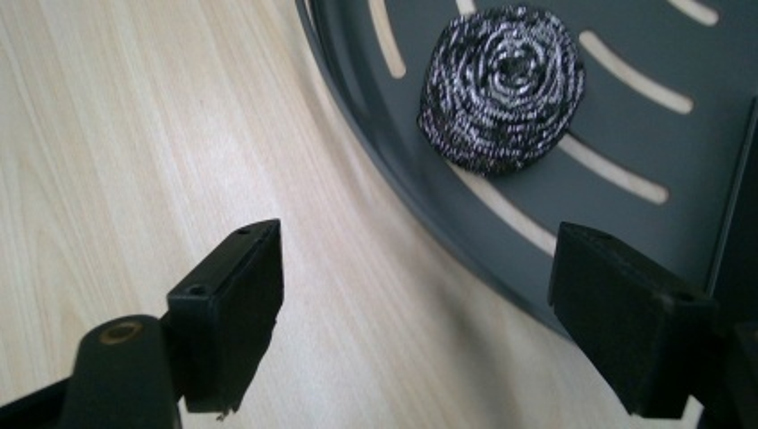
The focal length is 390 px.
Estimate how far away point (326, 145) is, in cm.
18.2
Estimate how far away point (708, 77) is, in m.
0.164
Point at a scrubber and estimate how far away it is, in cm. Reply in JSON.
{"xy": [501, 86], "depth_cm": 13.5}
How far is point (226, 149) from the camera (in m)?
0.188
